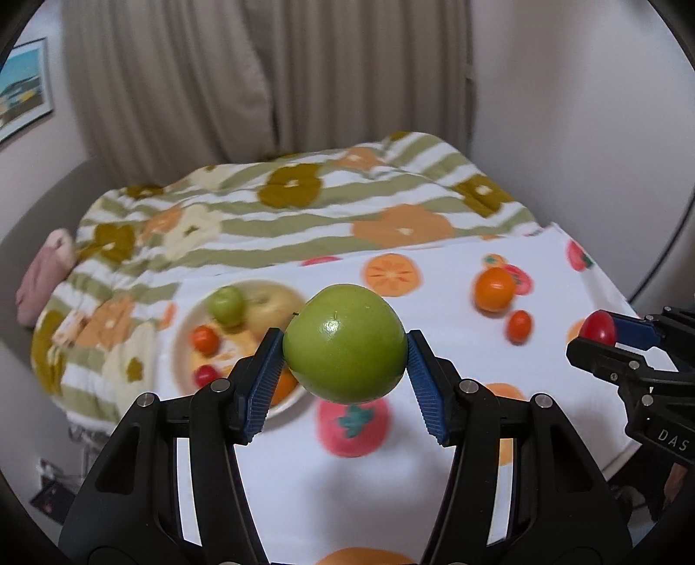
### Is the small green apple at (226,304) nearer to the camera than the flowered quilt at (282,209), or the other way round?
Should be the small green apple.

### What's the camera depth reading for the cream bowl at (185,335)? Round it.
Around 29 cm.

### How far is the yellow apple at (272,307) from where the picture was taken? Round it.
It's about 27 cm away.

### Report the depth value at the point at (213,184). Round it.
108 cm.

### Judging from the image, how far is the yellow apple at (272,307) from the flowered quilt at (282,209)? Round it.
Estimated: 66 cm.

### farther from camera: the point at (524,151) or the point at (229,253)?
It's the point at (524,151).

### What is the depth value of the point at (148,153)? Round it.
106 cm.

